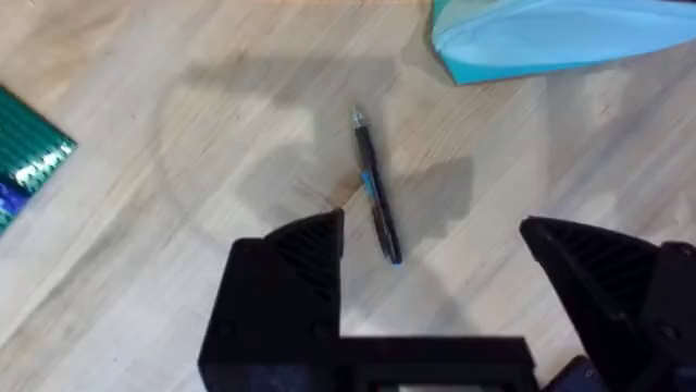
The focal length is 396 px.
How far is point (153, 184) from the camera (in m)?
0.33
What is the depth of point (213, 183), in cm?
33.4
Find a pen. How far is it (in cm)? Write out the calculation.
Position in the image: (375, 196)
Opposite edges: (354, 110), (394, 264)
Size in the image = √((394 − 354)² + (264 − 110)²) = 159 px
Physical size ≈ 13.9 cm
Depth = focal length × physical size ÷ size in the image = 396 × 13.9 ÷ 159 = 34.6 cm
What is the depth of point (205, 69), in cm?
32.0
